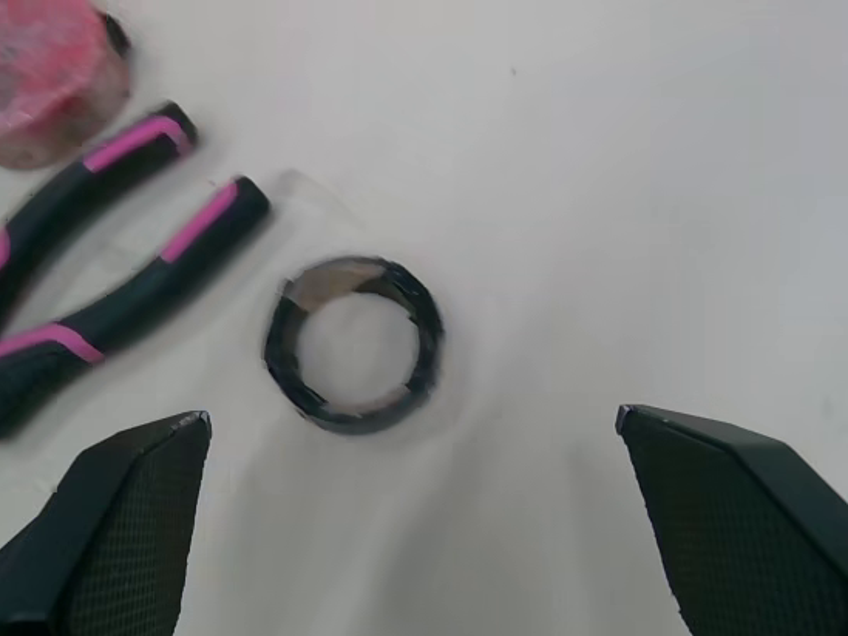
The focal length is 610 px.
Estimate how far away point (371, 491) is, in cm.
14.4
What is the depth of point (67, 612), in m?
0.056
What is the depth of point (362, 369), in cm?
15.1
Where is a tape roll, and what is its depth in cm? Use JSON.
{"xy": [278, 351], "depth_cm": 14.4}
